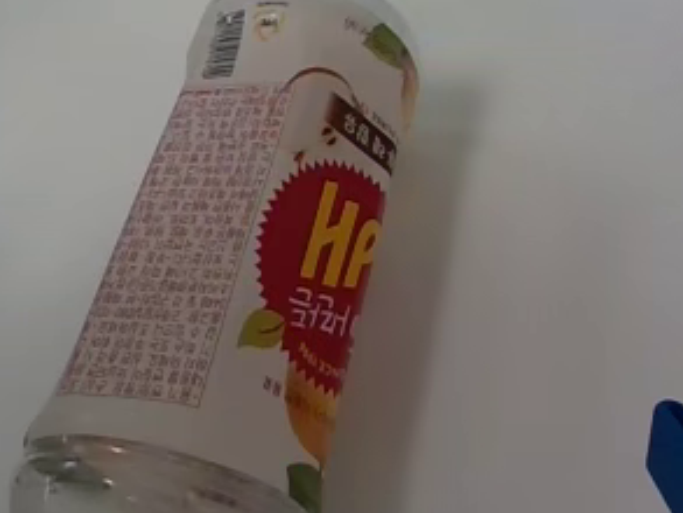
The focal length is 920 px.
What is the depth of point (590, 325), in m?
0.236
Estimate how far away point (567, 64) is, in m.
0.292
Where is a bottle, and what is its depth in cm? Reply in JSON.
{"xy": [182, 460], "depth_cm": 18.0}
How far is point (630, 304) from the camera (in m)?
0.236
